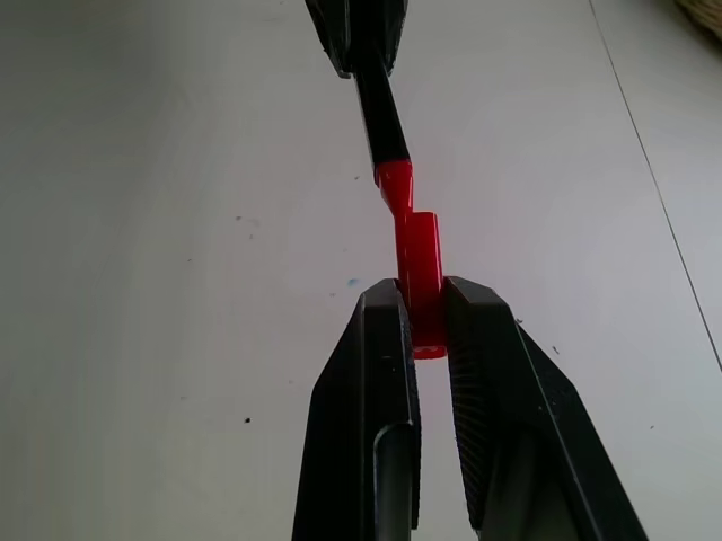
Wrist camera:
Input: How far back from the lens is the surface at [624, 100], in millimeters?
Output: 352
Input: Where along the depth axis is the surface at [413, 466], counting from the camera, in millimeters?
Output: 62
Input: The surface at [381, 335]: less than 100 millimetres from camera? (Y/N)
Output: Y.
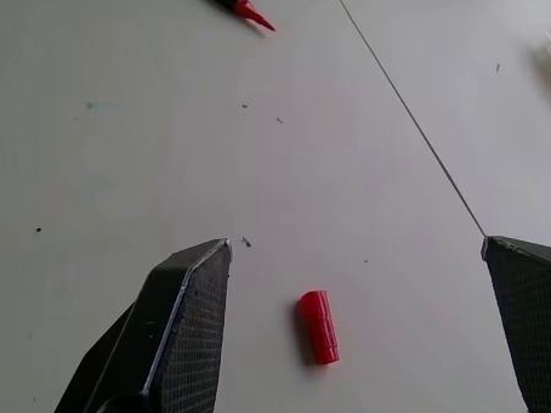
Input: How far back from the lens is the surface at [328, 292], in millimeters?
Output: 225
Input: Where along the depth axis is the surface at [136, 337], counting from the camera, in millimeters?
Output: 65
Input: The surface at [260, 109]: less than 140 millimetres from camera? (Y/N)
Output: N.
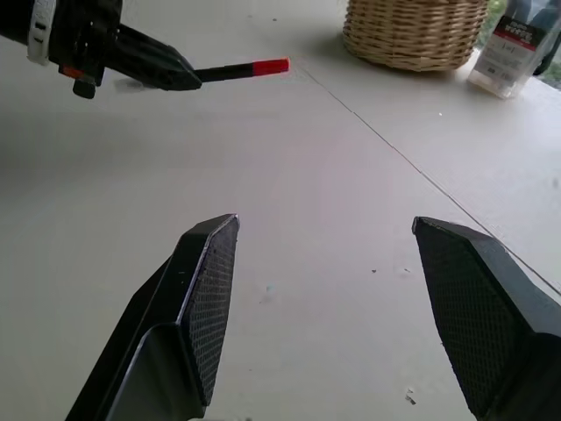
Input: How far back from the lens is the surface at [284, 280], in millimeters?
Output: 236
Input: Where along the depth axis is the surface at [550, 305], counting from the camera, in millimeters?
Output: 60
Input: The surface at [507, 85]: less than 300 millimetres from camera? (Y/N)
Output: N.
